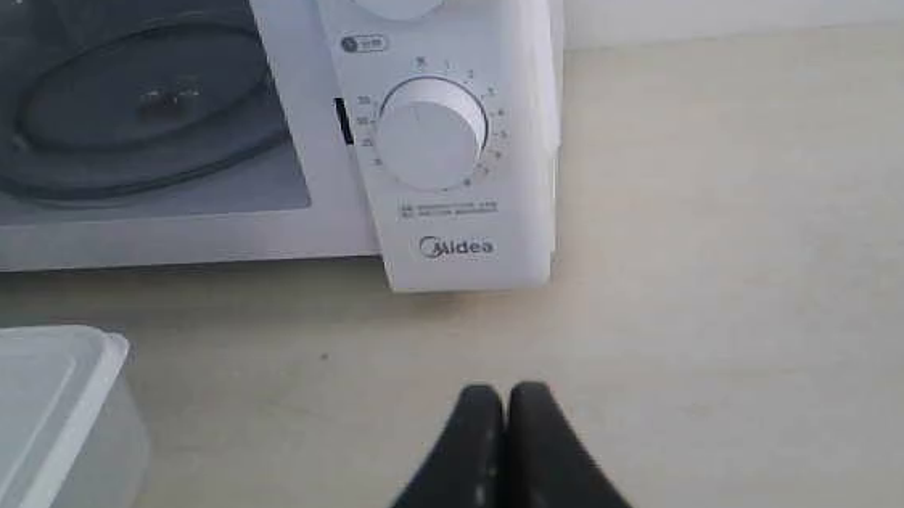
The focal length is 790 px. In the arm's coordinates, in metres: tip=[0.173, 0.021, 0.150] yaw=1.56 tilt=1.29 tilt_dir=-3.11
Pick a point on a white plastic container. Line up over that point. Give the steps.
White plastic container: at (73, 446)
Where the gripper would land: below the image
Offset right in the image: about -0.170 m
Offset up in the image: about 0.106 m
Image right, in the arm's axes = (cos(yaw), sin(yaw)) = (cos(1.56), sin(1.56)) = (0.011, 1.000)
Image up, in the arm's axes = (-sin(yaw), cos(yaw)) = (-1.000, 0.011)
Move = offset right * image right + offset up * image up = -0.170 * (0.011, 1.000) + 0.106 * (-1.000, 0.011) = (-0.108, -0.169) m
New position = tip + move = (0.173, 0.021) + (-0.108, -0.169) = (0.065, -0.148) m
Distance to move = sqrt((-0.108)^2 + (-0.169)^2) = 0.201 m
Lined up before moving (within 0.02 m)? 0.201 >= 0.02, so no
